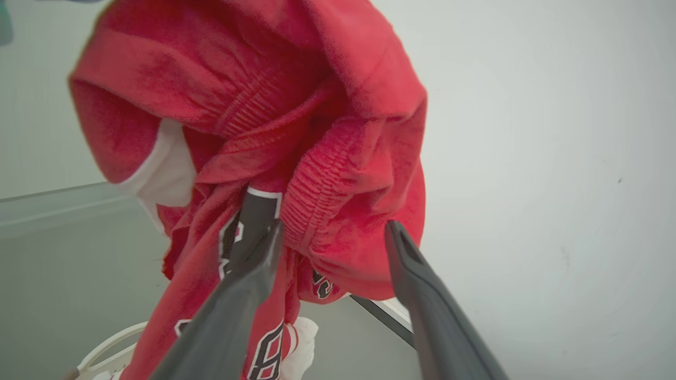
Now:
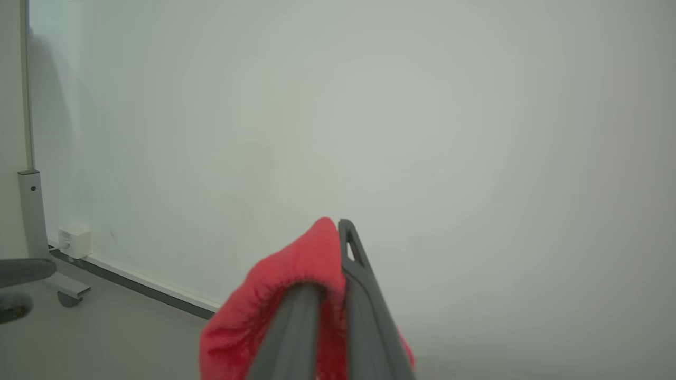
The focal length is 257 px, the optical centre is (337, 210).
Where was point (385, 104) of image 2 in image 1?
[614, 68]
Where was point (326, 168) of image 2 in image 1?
[499, 140]
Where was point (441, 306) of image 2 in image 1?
[599, 339]
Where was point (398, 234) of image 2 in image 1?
[574, 239]
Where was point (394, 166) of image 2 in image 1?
[599, 152]
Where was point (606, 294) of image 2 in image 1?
out of view
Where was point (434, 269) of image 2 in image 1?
[609, 294]
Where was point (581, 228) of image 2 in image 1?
out of view
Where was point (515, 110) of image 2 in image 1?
out of view
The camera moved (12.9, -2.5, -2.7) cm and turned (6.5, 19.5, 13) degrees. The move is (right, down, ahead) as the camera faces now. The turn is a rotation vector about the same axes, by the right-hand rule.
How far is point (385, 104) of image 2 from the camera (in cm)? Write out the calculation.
Same point in image 1: (614, 68)
Lens distortion: too large to triangulate
Estimated depth ≈ 55.2 cm
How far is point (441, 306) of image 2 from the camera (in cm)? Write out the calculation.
Same point in image 1: (599, 339)
Lens distortion: too large to triangulate
Estimated depth ≈ 63.3 cm
